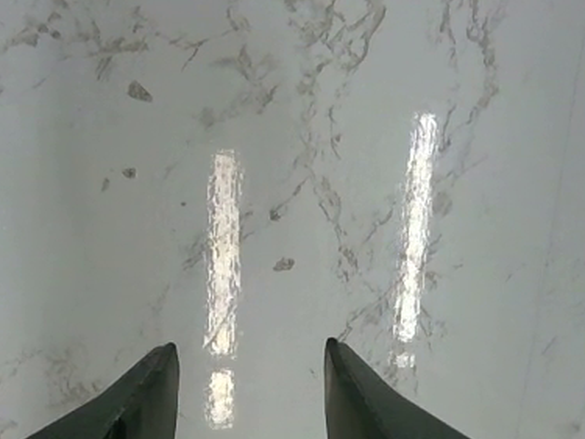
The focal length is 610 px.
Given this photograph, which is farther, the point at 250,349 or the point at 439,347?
the point at 439,347

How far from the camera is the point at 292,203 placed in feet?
0.969

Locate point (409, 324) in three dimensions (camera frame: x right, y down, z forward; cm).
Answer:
(6.4, 5.8, 33.6)

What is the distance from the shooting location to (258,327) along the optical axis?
0.299 metres

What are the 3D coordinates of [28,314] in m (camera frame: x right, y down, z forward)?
(-0.114, 0.041, 0.255)

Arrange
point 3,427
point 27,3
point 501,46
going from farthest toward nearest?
point 501,46, point 3,427, point 27,3

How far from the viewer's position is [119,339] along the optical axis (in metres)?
0.272

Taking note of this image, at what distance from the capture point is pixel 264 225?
0.957 feet

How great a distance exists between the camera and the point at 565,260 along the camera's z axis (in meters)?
0.372

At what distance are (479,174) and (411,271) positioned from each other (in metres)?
0.063

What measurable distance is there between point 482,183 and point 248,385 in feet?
0.539

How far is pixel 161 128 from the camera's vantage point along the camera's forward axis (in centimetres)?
26.5

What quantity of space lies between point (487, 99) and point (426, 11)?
0.057m

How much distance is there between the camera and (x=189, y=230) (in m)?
0.277

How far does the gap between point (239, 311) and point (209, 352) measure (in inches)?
0.97

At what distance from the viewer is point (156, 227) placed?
0.271 m

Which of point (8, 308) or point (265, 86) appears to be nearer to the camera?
point (8, 308)

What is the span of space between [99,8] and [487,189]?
0.706ft

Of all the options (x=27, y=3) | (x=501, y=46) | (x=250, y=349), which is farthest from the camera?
(x=501, y=46)

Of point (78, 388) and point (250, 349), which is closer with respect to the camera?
point (78, 388)

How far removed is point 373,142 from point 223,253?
9.1cm

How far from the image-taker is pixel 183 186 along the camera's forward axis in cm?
27.2

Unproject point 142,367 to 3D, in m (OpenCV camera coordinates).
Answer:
(-0.030, 0.030, 0.120)
